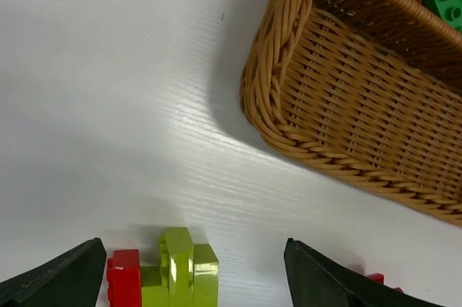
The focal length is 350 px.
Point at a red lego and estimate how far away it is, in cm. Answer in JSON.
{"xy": [123, 267], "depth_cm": 24.2}
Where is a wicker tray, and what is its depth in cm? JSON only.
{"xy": [362, 88], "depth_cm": 26.6}
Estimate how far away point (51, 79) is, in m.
0.22
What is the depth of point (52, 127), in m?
0.23
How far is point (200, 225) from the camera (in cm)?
27.6
